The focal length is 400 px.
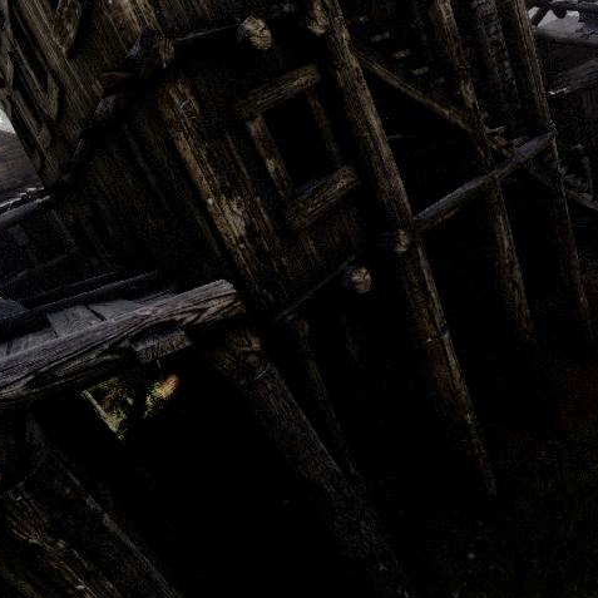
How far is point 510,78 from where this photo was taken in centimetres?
1092

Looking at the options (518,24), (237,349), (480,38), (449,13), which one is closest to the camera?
(237,349)

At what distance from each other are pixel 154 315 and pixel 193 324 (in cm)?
33

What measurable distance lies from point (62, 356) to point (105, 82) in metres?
2.45

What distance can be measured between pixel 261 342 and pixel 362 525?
8.22 feet

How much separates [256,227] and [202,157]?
871 mm

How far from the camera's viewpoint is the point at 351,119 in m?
4.99

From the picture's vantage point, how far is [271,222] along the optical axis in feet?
14.8

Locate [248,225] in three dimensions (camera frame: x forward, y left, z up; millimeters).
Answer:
(4261, 527, 784)

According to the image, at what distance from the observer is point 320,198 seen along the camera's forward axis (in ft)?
15.8

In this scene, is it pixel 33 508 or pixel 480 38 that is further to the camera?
pixel 480 38

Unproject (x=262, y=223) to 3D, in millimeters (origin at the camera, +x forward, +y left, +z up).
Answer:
(4443, 398, 832)

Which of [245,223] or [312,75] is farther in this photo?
[312,75]

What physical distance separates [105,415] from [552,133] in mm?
13466

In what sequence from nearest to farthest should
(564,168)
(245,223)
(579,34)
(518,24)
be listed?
(245,223) < (518,24) < (564,168) < (579,34)

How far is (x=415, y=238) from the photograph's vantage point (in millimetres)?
5559

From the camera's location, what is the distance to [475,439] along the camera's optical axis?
21.0 ft

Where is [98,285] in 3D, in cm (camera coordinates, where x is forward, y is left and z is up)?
(714, 353, 24)

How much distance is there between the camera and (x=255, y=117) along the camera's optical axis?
4324 mm

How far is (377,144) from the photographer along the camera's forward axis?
200 inches

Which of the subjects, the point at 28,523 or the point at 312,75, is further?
the point at 312,75

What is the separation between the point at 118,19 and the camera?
3.65 metres

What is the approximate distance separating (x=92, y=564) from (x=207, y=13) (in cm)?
507
